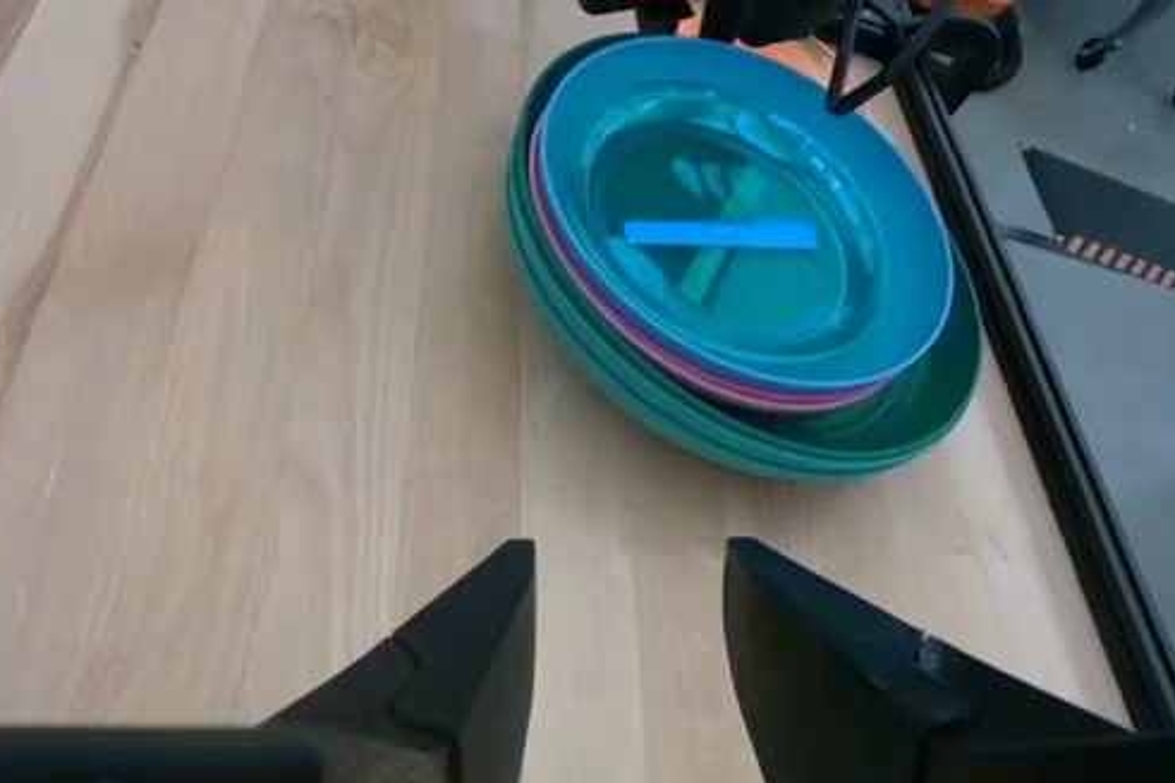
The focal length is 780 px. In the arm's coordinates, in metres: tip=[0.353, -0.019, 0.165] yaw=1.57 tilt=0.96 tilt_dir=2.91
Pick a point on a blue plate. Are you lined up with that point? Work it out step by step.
Blue plate: at (764, 228)
Going straight down, the gripper lands at: (414, 776)
Error right in the image ≈ 0.131 m
Error up in the image ≈ 0.233 m
Image right, in the arm's axes = (cos(yaw), sin(yaw)) = (cos(1.57), sin(1.57)) = (0.001, 1.000)
Image up, in the arm's axes = (-sin(yaw), cos(yaw)) = (-1.000, 0.001)
Move = error right × image right + error up × image up = 0.131 × (0.001, 1.000) + 0.233 × (-1.000, 0.001) = (-0.233, 0.131) m
Target = tip + move = (0.353, -0.019) + (-0.233, 0.131) = (0.120, 0.112) m
Length of the move = √((-0.233)² + 0.131²) = 0.267 m
Lined up (within 0.02 m)? 0.267 ≥ 0.02, so no
